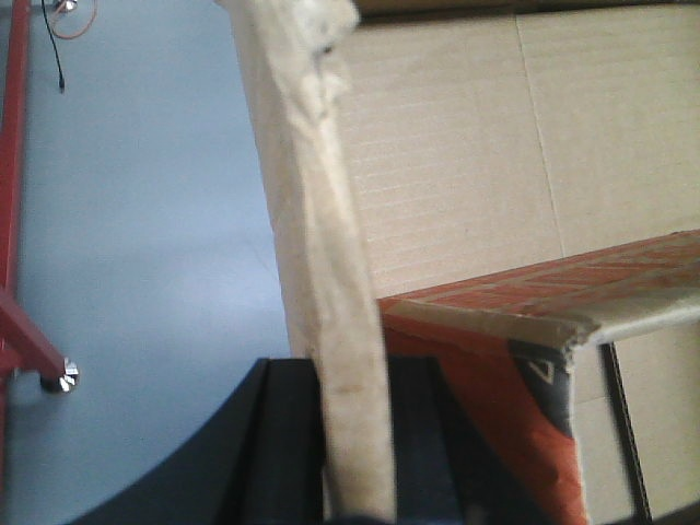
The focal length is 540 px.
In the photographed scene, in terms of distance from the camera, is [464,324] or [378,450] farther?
[464,324]

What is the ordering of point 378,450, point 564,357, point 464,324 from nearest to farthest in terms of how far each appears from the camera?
point 378,450 → point 564,357 → point 464,324

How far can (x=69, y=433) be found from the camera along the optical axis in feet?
3.389

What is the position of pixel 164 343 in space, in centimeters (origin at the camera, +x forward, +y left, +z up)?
(105.4, 33.4, -20.5)

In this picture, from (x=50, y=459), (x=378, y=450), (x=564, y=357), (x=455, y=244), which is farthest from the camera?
(x=50, y=459)

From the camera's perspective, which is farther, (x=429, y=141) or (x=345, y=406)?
(x=429, y=141)

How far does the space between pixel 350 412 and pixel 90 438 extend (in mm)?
1110

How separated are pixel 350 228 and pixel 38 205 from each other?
3.812ft

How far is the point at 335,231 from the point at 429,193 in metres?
0.207

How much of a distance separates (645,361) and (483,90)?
0.175 metres

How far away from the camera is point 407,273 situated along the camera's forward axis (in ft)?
0.919

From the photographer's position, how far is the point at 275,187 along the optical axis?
0.128 meters

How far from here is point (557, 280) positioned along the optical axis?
0.838ft

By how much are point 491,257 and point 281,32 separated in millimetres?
227

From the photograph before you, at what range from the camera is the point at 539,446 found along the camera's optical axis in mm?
168

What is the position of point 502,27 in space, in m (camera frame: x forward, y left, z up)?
(0.310, -0.094, 0.120)

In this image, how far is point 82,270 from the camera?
42.12 inches

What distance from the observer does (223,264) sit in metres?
1.070

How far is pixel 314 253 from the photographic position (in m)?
0.091

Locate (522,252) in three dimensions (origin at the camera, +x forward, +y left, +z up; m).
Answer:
(0.296, -0.101, -0.008)

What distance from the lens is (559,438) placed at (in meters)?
0.162

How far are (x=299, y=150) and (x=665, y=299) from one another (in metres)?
0.153

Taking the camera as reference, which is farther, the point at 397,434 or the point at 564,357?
the point at 564,357
